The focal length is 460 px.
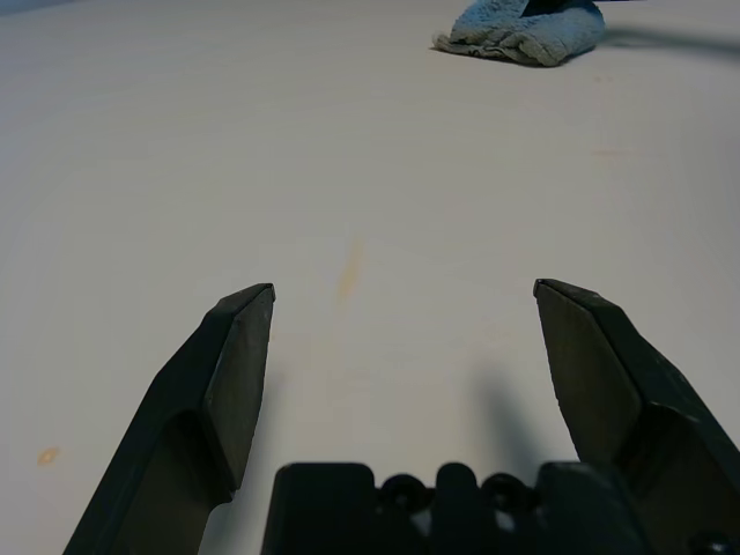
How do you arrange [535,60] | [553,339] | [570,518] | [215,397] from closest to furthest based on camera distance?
[570,518]
[215,397]
[553,339]
[535,60]

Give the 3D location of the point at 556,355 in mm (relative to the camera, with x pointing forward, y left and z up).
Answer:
(112, -46, -18)

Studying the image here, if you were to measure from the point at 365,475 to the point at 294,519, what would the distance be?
11 millimetres

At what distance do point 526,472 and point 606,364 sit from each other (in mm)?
66

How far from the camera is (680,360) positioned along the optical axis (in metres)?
0.169

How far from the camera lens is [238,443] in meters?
0.092

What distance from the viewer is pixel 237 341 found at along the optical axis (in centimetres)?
9.6

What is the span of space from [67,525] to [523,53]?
0.479m

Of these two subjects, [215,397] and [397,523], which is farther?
[215,397]

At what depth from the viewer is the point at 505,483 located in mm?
65

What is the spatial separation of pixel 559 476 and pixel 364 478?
1.07 inches

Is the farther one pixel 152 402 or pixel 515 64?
pixel 515 64

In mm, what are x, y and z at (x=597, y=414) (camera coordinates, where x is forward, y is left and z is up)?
(91, -45, -27)

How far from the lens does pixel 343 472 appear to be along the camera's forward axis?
6.6cm

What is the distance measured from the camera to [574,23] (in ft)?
1.395

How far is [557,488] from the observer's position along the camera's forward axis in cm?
6.2

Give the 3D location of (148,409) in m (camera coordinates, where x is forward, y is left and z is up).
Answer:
(0.075, 0.037, -0.021)

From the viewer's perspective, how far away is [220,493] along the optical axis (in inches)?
3.47

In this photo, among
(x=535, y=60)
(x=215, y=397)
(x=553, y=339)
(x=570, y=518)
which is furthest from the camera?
(x=535, y=60)

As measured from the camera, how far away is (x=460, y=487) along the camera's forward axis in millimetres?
63

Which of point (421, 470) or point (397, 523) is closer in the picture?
point (397, 523)

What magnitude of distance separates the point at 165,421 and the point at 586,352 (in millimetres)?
82

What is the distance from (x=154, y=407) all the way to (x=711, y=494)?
0.087 meters
